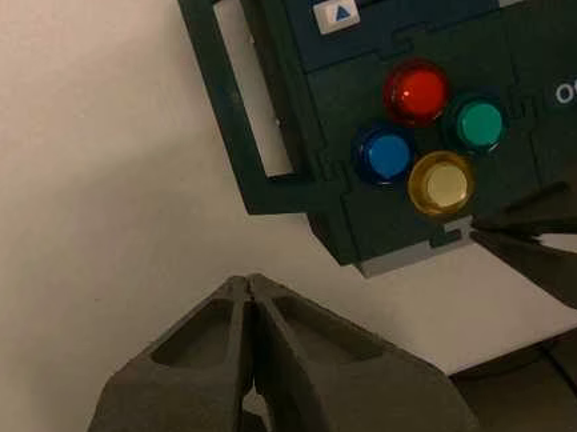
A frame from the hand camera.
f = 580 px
the yellow button real width - 3.3 centimetres
the yellow button depth from viewpoint - 28.2 centimetres
